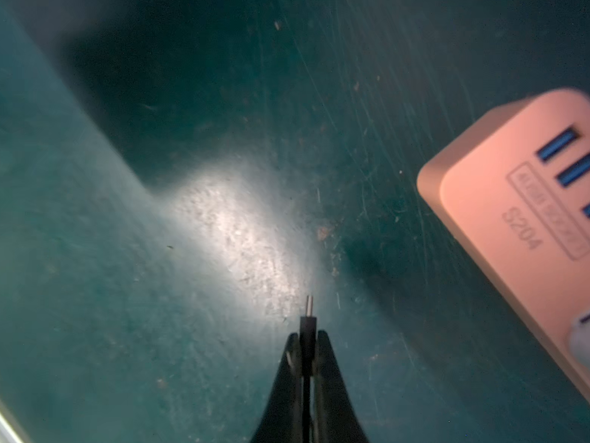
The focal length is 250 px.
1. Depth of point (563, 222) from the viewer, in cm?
8.1
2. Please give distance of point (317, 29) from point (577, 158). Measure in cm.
11.0
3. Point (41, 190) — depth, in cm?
17.2
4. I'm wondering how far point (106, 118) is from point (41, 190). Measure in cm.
7.1
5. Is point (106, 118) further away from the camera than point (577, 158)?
yep
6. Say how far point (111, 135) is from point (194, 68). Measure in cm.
6.5
